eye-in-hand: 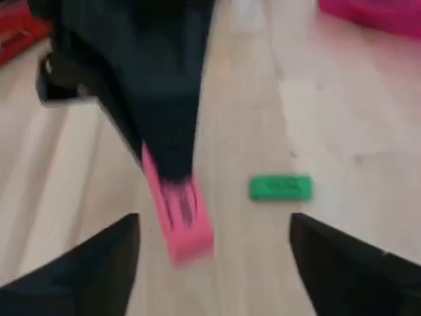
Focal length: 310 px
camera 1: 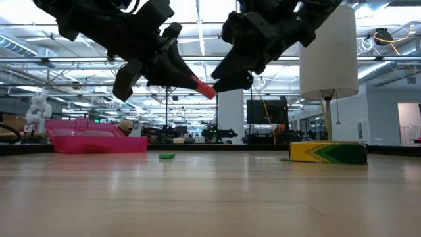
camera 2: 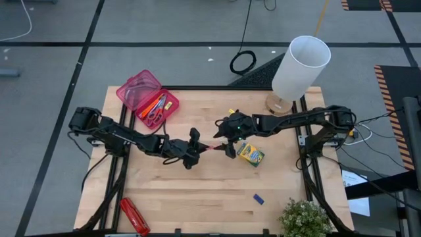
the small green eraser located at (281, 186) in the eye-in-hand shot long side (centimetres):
4.8
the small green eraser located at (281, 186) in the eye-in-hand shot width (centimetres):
2.1
